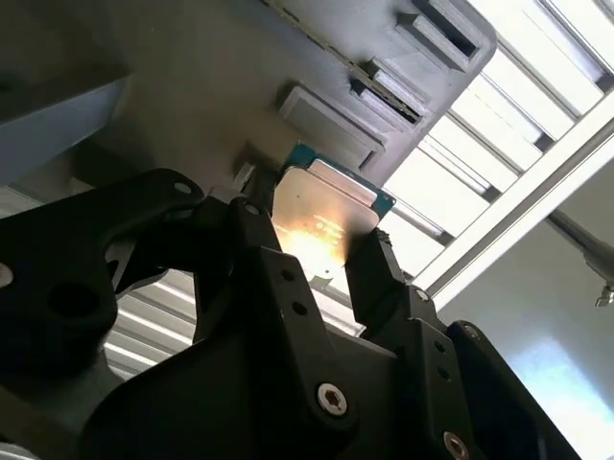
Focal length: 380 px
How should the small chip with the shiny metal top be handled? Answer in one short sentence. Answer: Hold it gently by its edges.
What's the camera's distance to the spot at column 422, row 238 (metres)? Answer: ~0.250 metres
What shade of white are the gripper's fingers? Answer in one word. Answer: Black
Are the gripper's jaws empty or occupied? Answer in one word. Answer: Occupied
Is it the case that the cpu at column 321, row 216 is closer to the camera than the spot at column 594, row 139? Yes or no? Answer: yes
